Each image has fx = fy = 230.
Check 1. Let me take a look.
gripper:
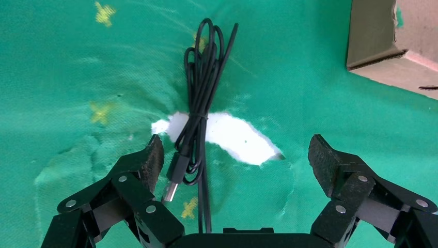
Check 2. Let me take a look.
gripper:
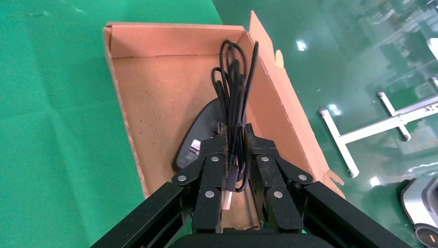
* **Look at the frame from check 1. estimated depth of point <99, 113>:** 16 cm
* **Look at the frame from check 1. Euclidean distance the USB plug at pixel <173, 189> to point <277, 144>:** 10 cm
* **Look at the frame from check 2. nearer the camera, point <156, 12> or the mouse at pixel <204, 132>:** the mouse at pixel <204, 132>
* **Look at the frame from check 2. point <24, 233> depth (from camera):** 18 cm
